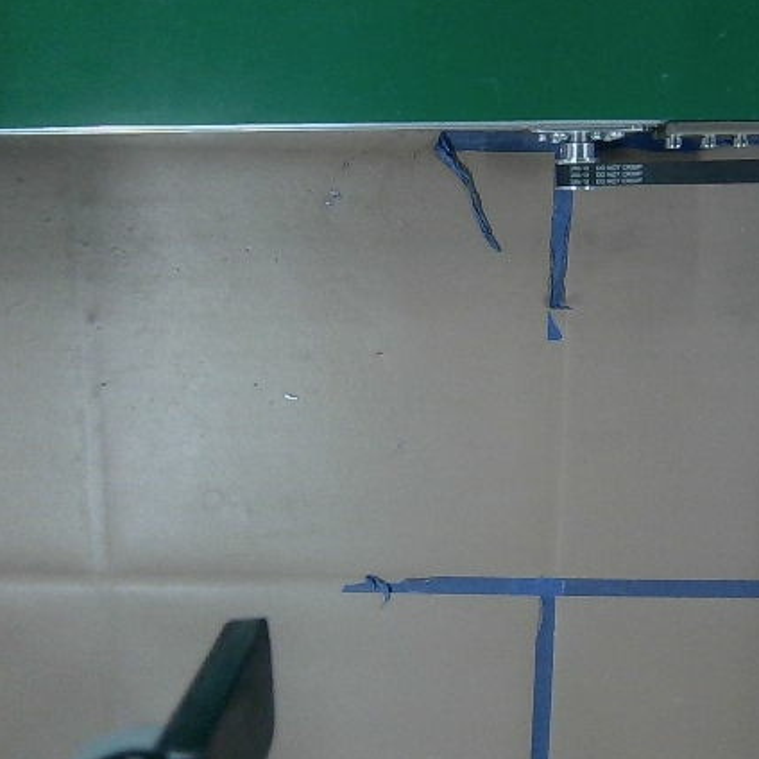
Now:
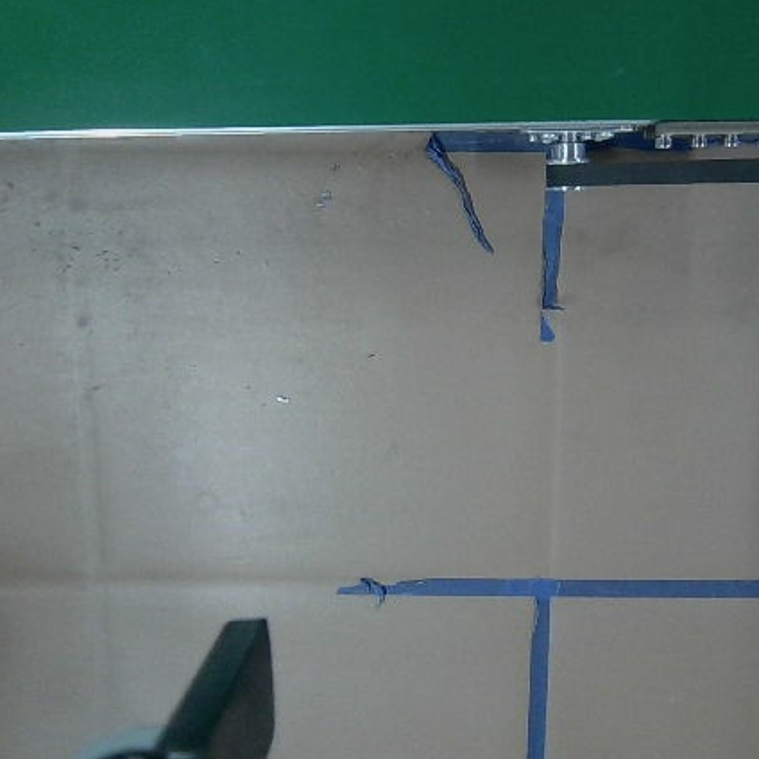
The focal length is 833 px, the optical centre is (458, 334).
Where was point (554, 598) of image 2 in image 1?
[559, 597]
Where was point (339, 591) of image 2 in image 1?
[344, 589]
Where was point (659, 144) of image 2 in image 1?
[669, 144]
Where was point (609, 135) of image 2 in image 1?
[619, 134]
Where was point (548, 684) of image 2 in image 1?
[552, 683]
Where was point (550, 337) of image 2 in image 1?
[557, 336]
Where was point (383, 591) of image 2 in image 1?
[389, 589]
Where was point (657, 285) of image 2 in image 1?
[665, 285]
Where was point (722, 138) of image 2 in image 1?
[731, 139]
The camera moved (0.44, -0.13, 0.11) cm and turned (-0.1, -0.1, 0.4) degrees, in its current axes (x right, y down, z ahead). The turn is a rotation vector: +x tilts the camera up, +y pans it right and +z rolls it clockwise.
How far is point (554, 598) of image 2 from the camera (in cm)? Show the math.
In image 1: (559, 597)
Lens distortion: small
With the camera's turn undone = (559, 597) rotated by (0.1, 0.1, -0.4) degrees = (562, 595)
Parallax in x = 562 - 554 = 8 px, too small to triangulate
Depth by eye: about 46.2 cm
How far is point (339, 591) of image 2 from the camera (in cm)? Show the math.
In image 1: (344, 589)
Lens distortion: small
With the camera's turn undone = (344, 589) rotated by (0.1, 0.1, -0.4) degrees = (347, 588)
Parallax in x = 347 - 339 = 8 px, too small to triangulate
Depth by eye: about 46.3 cm
